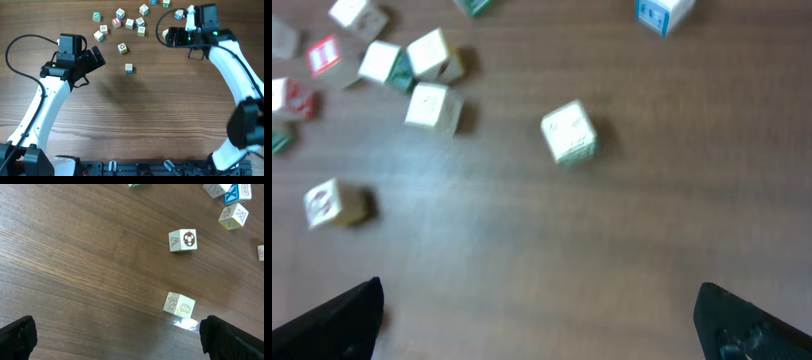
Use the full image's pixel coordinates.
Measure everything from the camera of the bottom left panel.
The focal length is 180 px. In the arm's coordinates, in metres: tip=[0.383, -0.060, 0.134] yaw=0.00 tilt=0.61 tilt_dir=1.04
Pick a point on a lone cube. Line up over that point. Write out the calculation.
Lone cube: pixel (180, 304)
Going straight down, the gripper lands at: (83, 294)
Gap right in the picture ≈ 0.131 m
Gap up in the picture ≈ -0.016 m
Picture right, in the arm's axes = (cos(yaw), sin(yaw)) = (cos(0.00), sin(0.00)) = (1.000, 0.000)
Picture up, in the arm's axes = (-sin(yaw), cos(yaw)) = (0.000, 1.000)
Move = gap right × picture right + gap up × picture up = 0.131 × (1.000, 0.000) + (-0.016) × (0.000, 1.000) = (0.131, -0.016) m
New position = tip + move = (0.383, -0.060) + (0.131, -0.016) = (0.514, -0.076) m
Length of the move = √(0.131² + (-0.016)²) = 0.132 m
Lined up to begin with (within 0.02 m)? 0.132 ≥ 0.02, so no
